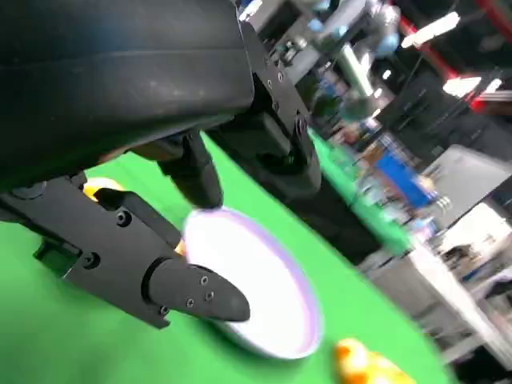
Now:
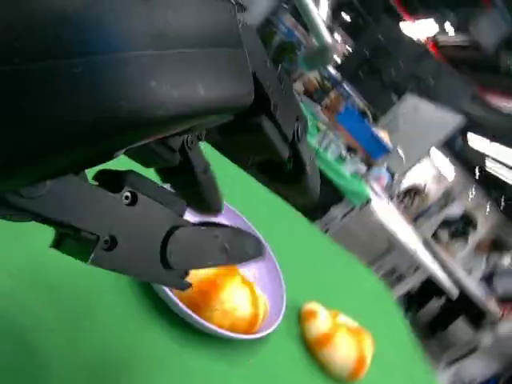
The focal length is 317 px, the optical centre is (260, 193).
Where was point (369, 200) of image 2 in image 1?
[410, 250]
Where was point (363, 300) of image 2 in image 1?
[403, 350]
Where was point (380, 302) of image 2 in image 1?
[423, 356]
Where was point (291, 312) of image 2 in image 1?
[326, 346]
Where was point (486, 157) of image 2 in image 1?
out of view
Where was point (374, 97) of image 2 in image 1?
[417, 148]
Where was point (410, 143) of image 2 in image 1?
[455, 194]
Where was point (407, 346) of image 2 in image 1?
out of view
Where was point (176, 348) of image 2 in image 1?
[210, 356]
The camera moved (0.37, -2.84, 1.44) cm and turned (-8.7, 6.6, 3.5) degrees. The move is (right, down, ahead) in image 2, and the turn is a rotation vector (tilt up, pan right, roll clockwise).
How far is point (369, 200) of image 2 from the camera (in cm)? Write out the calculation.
In image 1: (410, 250)
Lens distortion: small
Without the rotation = (410, 250) rotated by (8.7, -6.6, -3.5) degrees = (367, 192)
Disparity in y = 192 - 200 = -8 px, too small to triangulate
Estimated depth ≈ 112.8 cm
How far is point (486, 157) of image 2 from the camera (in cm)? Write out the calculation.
In image 1: out of view, so can't triangulate
Estimated depth ≈ 465.9 cm
